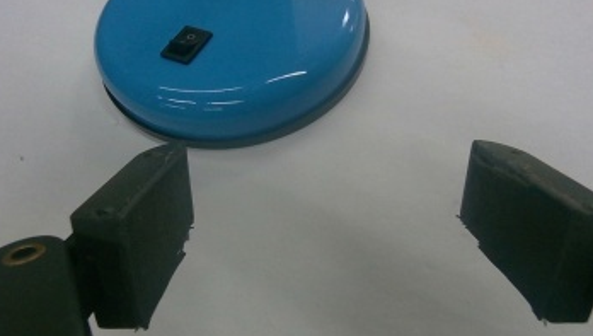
Prompt: Which of the black rocker switch at x=188, y=45 and the point at x=50, y=254 is the camera farther from?
A: the point at x=50, y=254
B: the black rocker switch at x=188, y=45
Response: B

Prompt: Which of the point at x=259, y=127 and the point at x=212, y=275 is the camera farther from?
A: the point at x=212, y=275
B: the point at x=259, y=127
Response: B

Prompt: Which of the point at x=418, y=166 and the point at x=355, y=75 is the camera farther from?
A: the point at x=355, y=75
B: the point at x=418, y=166
Response: A

Prompt: Judging from the image, how far is the point at x=259, y=127 from the black rocker switch at x=188, y=45?
A: 4.9 cm
B: 2.4 cm
Response: A

Prompt: camera to the point at x=333, y=193 distance pls
A: 53.3 cm
B: 28.8 cm
C: 15.5 cm
D: 8.4 cm
Response: C

